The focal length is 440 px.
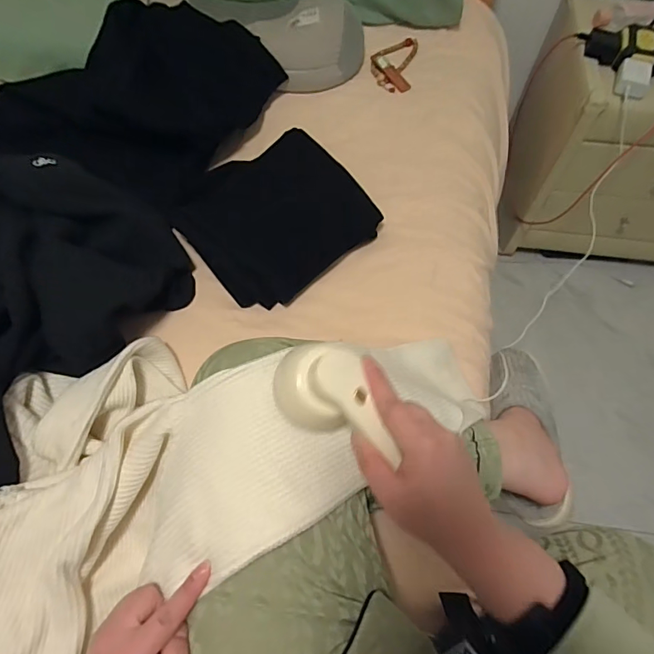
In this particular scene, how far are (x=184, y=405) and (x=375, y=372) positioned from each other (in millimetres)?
187

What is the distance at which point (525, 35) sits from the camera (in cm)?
111.6

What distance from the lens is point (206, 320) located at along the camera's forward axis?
0.658 meters

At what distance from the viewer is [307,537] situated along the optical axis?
377mm

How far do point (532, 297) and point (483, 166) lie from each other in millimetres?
500

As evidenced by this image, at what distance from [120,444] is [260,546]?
0.180 meters

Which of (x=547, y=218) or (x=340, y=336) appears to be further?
(x=547, y=218)

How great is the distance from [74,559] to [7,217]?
0.475m

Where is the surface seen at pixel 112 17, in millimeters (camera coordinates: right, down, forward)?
(-369, -532, 755)

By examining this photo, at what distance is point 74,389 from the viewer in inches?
21.09

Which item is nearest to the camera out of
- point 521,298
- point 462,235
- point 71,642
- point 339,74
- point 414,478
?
point 414,478

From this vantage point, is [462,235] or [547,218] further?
[547,218]

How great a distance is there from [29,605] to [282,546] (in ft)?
0.898

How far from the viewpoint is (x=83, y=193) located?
2.217 ft

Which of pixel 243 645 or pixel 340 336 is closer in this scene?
pixel 243 645

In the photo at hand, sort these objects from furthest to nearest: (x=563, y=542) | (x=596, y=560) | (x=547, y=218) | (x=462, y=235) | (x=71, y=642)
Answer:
(x=547, y=218)
(x=462, y=235)
(x=563, y=542)
(x=596, y=560)
(x=71, y=642)

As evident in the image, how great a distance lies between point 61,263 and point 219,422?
0.349 metres

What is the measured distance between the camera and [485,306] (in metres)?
0.700

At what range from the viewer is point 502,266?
4.305 ft

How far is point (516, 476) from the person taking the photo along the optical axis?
0.565 meters

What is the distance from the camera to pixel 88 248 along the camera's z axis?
598 millimetres

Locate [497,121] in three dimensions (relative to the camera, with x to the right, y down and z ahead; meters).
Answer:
(0.351, -0.425, 0.906)

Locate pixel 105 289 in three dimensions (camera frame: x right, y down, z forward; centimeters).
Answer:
(-27.9, -4.7, 55.2)
